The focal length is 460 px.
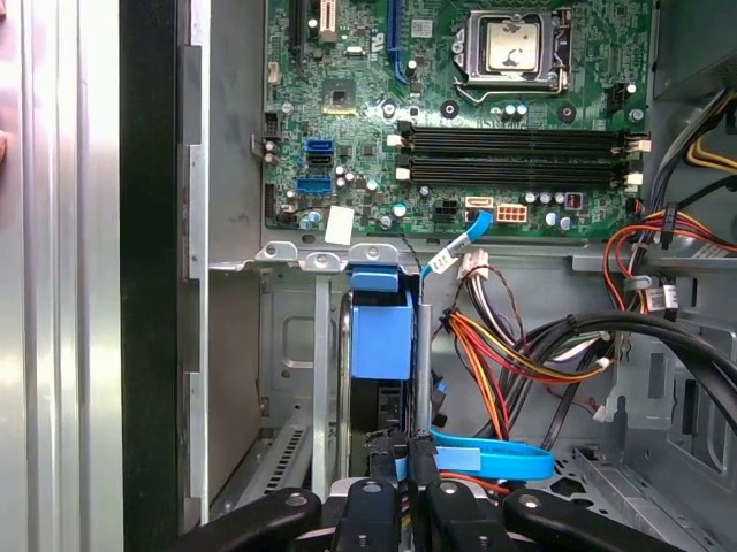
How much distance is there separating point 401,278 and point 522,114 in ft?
0.610

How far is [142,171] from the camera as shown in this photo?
0.147 meters

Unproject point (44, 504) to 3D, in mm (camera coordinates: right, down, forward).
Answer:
(-245, 169, 341)

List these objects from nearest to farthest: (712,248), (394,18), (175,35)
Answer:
1. (175,35)
2. (712,248)
3. (394,18)

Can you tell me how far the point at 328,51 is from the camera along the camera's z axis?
0.298 meters

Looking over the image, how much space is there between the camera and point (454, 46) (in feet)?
0.961

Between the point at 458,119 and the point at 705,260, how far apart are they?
16.2 cm

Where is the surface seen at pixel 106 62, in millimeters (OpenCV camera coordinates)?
(-186, -156, 320)

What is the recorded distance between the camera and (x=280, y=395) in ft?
1.066

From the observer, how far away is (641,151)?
277 millimetres

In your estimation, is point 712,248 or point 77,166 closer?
point 712,248

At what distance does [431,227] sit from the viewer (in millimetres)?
303

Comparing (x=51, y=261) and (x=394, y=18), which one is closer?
(x=394, y=18)

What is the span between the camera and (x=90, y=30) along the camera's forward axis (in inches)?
12.56

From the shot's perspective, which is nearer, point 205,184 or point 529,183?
point 205,184

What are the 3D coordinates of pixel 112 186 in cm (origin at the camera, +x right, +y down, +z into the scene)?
(-18.5, -6.8, 32.6)

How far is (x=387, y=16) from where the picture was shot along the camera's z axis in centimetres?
29.2

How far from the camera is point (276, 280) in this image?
0.321 metres

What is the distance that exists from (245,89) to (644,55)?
0.836 ft

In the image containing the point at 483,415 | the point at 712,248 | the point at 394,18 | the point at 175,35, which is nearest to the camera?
the point at 175,35

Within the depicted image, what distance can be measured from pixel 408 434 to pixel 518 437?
0.182m

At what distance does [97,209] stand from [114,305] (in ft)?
0.231

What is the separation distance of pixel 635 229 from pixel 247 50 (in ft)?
0.847
